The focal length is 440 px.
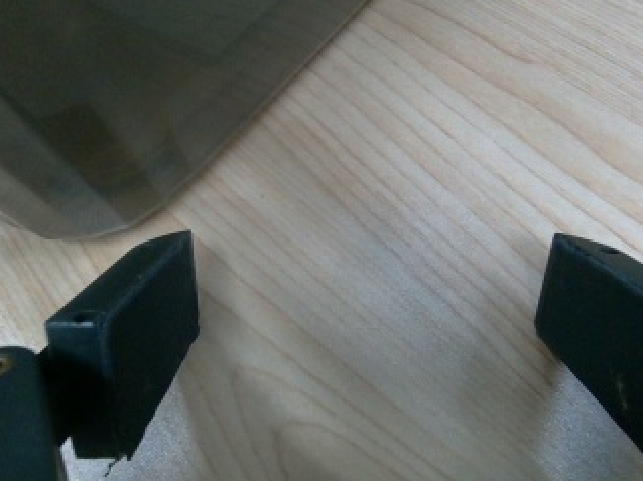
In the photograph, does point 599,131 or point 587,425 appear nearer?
point 587,425

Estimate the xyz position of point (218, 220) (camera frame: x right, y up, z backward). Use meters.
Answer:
(-0.027, 0.005, -0.115)

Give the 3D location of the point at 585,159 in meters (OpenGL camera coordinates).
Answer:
(0.075, 0.023, -0.123)

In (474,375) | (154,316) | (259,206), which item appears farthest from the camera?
(259,206)

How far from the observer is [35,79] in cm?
7.2

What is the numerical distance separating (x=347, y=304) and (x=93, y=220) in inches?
2.56

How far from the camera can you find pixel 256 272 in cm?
10.8

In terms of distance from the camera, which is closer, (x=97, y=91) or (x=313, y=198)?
(x=97, y=91)

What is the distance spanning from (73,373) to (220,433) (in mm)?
40

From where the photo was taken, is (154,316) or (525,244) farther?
(525,244)

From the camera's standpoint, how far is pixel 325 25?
0.452ft

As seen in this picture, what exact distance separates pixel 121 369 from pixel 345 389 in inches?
1.93

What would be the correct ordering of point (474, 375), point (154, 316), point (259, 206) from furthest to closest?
point (259, 206) > point (474, 375) > point (154, 316)

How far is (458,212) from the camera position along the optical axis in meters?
0.115

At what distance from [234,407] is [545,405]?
67 millimetres

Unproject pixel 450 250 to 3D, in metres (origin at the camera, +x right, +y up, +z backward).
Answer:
(0.033, -0.003, -0.110)

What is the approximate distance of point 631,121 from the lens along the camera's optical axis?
129mm

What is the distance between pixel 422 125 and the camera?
0.129 metres

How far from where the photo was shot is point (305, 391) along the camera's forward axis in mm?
95

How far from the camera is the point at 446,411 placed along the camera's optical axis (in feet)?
0.305

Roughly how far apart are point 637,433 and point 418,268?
53mm

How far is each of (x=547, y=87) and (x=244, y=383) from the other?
12.5cm

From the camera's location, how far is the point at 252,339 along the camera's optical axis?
101 mm
